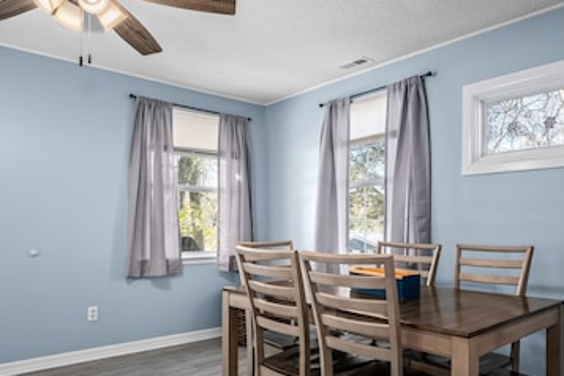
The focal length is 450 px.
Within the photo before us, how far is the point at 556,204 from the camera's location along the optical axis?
272 cm

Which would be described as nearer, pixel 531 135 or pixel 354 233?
pixel 531 135

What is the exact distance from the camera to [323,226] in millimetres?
4350

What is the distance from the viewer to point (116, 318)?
4.13m

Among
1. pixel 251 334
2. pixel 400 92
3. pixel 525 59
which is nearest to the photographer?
pixel 251 334

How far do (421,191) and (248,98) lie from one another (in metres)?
2.44

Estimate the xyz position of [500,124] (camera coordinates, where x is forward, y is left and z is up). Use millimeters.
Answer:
(3143, -1577, 455)

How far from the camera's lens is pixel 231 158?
491 cm

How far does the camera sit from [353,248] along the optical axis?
165 inches

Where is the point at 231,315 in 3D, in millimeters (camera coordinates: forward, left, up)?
(2582, 282, -740)

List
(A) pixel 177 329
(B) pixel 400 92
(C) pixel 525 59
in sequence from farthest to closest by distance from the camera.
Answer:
(A) pixel 177 329, (B) pixel 400 92, (C) pixel 525 59

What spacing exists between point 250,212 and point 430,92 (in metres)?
2.32

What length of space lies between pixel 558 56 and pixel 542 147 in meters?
0.58

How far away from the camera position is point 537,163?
9.29ft

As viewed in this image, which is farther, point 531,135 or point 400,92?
point 400,92

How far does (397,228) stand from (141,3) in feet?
7.93

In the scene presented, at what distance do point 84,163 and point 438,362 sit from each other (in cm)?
334

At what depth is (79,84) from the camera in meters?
4.15

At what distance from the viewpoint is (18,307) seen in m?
3.71

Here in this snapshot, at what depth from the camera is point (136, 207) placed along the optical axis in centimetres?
426

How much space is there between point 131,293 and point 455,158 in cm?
308

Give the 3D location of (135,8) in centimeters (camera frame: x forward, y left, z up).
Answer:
(311, 93, 114)

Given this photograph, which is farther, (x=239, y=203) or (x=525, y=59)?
(x=239, y=203)
